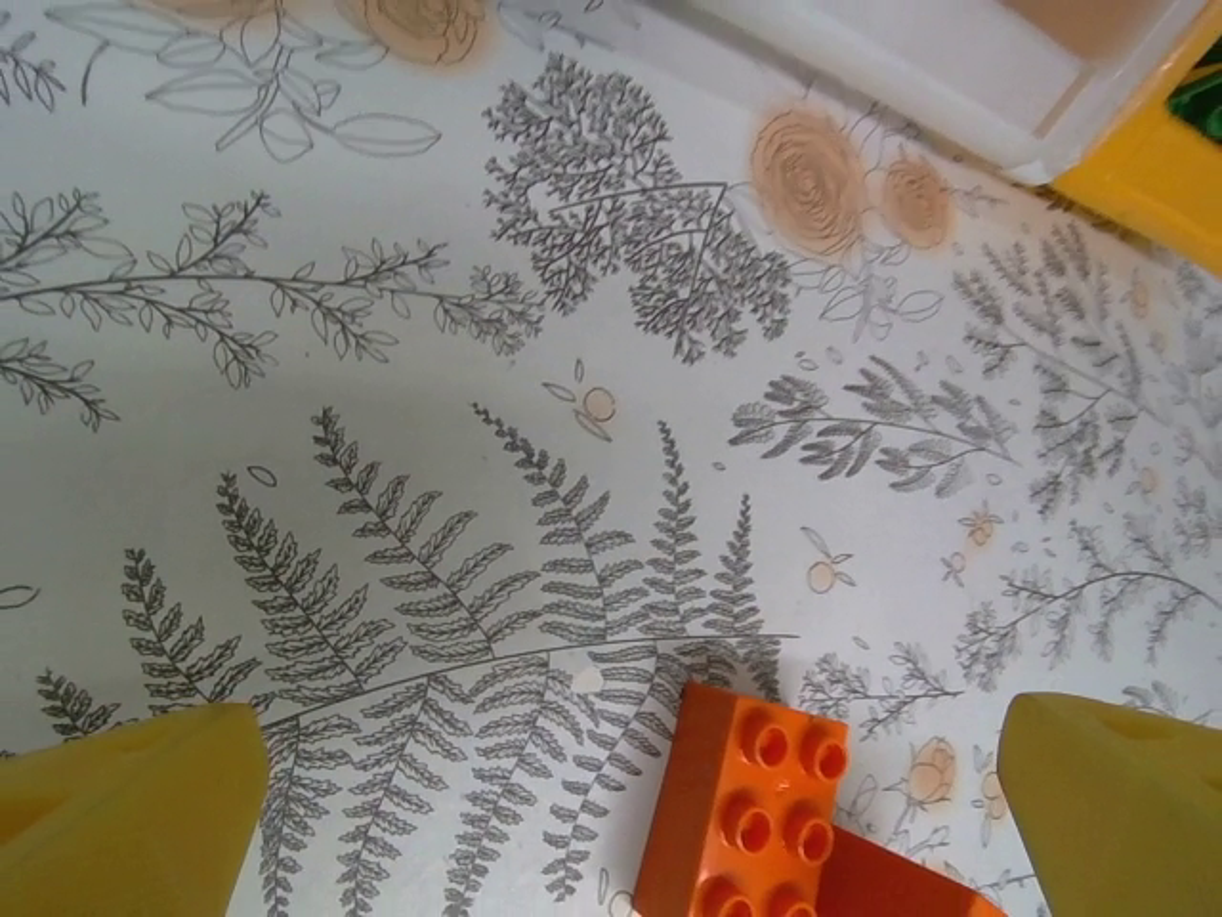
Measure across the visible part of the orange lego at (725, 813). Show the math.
Physical size ≈ 3.7 cm
Edges: (660, 797), (832, 840)
Size in pixels = √((832 − 660)² + (840 − 797)²) = 177 px
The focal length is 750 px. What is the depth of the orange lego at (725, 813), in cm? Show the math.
Distance = focal length × physical size ÷ size in pixels = 750 × 3.7 ÷ 177 = 15.7 cm
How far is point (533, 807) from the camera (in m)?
0.146
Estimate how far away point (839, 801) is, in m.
0.183
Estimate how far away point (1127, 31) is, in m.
0.180
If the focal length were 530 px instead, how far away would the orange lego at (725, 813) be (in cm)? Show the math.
Distance = focal length × physical size ÷ size in pixels = 530 × 3.7 ÷ 177 = 11.1 cm
